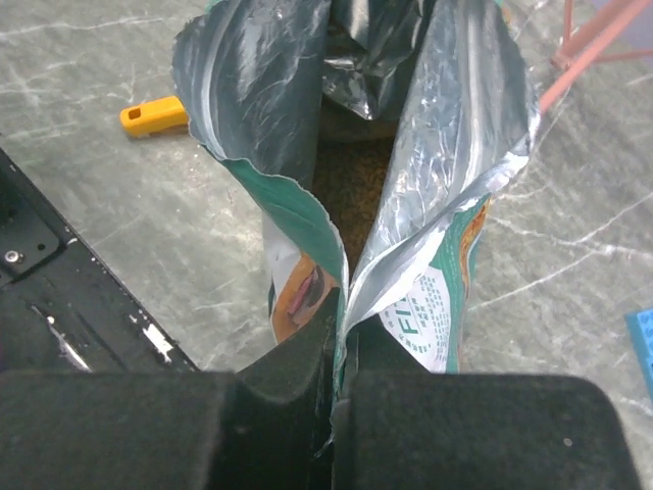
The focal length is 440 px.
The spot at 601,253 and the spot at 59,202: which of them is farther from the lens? The spot at 601,253
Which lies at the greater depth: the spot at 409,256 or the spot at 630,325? The spot at 630,325
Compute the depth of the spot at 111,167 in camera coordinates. 44.8 centimeters
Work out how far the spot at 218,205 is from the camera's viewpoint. 45.5 centimeters
